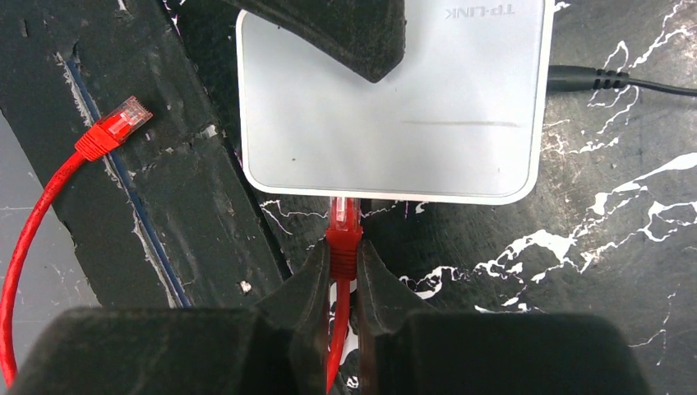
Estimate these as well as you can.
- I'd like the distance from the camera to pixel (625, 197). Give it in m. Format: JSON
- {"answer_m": 0.123}
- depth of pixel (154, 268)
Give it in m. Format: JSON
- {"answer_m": 0.189}
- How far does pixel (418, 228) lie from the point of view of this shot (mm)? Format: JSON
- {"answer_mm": 146}
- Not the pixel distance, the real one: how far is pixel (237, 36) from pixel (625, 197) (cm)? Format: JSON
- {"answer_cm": 14.8}
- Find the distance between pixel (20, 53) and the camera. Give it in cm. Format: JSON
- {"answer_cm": 18.6}
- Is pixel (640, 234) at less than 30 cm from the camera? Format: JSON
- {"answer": true}
